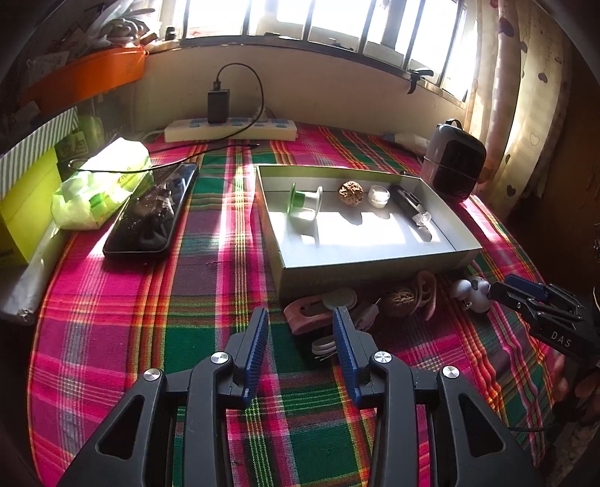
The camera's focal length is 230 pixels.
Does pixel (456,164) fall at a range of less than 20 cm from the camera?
no
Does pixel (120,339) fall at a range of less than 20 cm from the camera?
yes
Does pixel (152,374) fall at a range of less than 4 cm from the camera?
no
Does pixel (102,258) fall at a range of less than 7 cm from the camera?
no
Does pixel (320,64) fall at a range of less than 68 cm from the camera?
yes
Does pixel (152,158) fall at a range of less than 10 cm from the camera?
no
